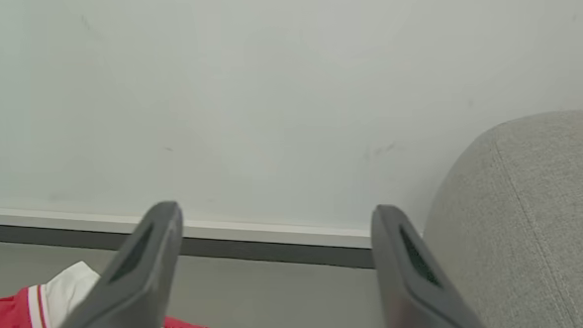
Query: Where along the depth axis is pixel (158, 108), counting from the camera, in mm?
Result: Roughly 637 mm.
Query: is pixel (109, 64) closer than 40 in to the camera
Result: yes
